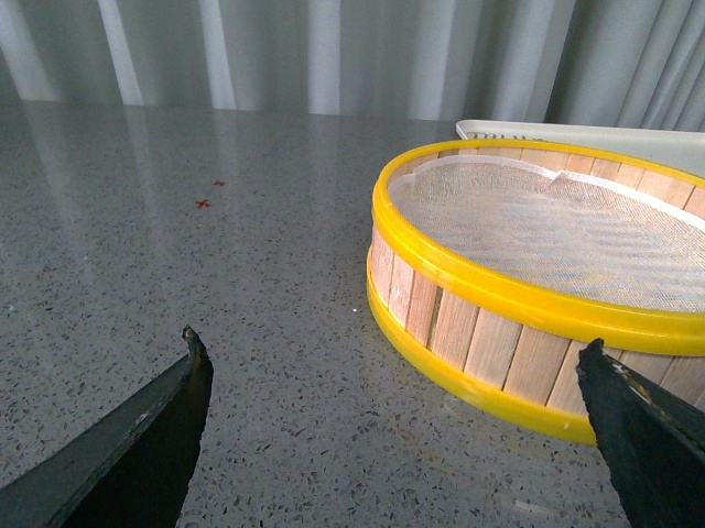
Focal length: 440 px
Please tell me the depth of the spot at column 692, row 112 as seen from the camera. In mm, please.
The camera sees the spot at column 692, row 112 at a depth of 664 millimetres.
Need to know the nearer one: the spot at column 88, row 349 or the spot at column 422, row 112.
Of the spot at column 88, row 349 and the spot at column 422, row 112, nearest the camera position is the spot at column 88, row 349.
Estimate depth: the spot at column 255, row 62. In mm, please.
Measured from the camera, the spot at column 255, row 62 is 652 millimetres away.
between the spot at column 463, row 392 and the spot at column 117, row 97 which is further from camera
Of the spot at column 463, row 392 and the spot at column 117, row 97, the one with the larger depth is the spot at column 117, row 97.
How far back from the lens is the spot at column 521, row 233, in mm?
The distance from the camera to the spot at column 521, row 233 is 290 millimetres.
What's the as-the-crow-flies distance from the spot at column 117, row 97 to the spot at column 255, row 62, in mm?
The estimated distance from the spot at column 255, row 62 to the spot at column 117, row 97 is 231 millimetres.
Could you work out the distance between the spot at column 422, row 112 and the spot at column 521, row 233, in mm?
From the spot at column 422, row 112 to the spot at column 521, row 233 it is 459 millimetres.
